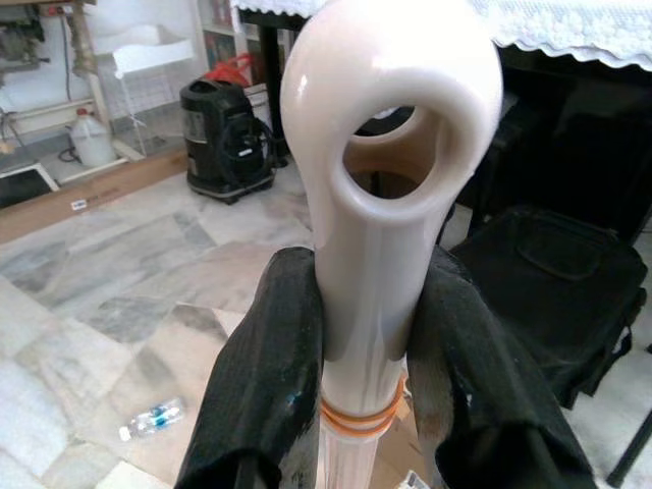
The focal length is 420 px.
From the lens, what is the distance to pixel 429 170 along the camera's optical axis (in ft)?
0.223

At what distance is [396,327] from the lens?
82mm

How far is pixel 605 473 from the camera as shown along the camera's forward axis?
85.2 cm

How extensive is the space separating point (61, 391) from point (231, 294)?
454 mm

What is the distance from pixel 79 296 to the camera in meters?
1.149

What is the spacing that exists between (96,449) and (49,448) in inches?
3.84

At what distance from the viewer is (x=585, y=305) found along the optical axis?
89.3 cm

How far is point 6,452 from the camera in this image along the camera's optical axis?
2.777 feet

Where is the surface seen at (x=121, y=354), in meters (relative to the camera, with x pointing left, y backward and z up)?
(0.516, -1.015, -0.270)

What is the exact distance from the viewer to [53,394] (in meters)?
0.935

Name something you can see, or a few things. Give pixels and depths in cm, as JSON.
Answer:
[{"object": "small bottle", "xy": [151, 419], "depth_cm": 88.1}]

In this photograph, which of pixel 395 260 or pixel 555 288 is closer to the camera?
pixel 395 260

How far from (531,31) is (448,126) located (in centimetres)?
112.3

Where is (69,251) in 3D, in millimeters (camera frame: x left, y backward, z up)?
(819, -1289, -20)

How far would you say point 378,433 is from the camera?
4.61 inches

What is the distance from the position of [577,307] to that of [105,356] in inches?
43.41

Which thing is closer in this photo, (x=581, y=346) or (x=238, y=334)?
(x=238, y=334)

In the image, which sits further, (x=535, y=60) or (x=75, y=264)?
(x=75, y=264)
